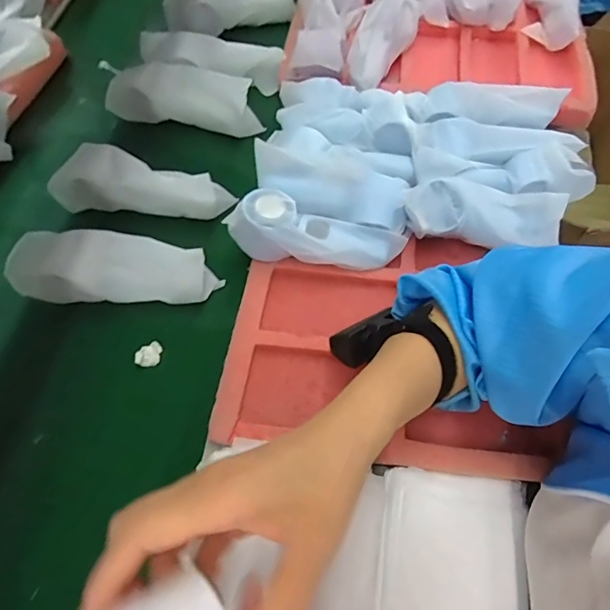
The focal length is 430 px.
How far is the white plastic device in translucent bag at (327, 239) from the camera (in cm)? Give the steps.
Edges: (231, 212), (385, 265)
Real span ≈ 16.9 cm
Apparent span = sqrt((385 - 231)^2 + (265 - 212)^2) = 163 px
Depth = focal length * real span / apparent span = 430 * 16.9 / 163 = 44.6 cm
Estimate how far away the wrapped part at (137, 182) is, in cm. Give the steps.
Edges: (47, 188), (236, 199)
Real span ≈ 21.9 cm
Apparent span = sqrt((236 - 47)^2 + (199 - 188)^2) = 189 px
Depth = focal length * real span / apparent span = 430 * 21.9 / 189 = 49.8 cm
